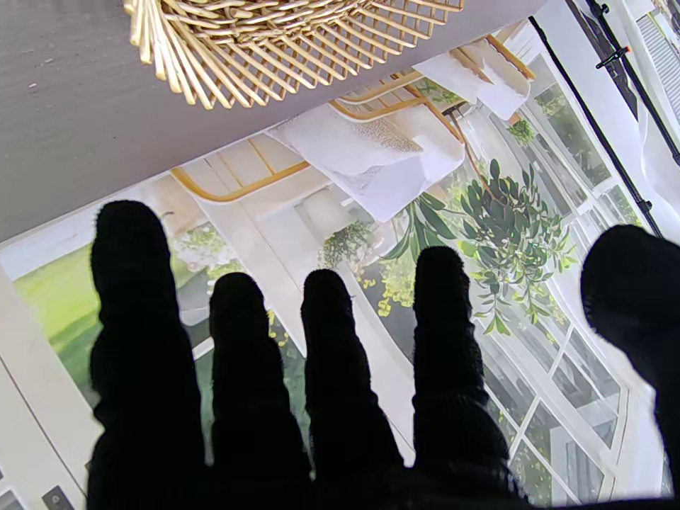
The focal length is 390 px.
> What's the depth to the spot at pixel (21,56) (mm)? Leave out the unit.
214
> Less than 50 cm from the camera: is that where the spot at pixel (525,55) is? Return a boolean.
False
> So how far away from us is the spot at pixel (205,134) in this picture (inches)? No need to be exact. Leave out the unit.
18
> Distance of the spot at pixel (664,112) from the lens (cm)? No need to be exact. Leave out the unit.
157
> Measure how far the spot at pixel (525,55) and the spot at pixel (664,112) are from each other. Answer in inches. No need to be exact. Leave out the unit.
37
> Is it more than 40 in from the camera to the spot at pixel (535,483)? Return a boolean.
False
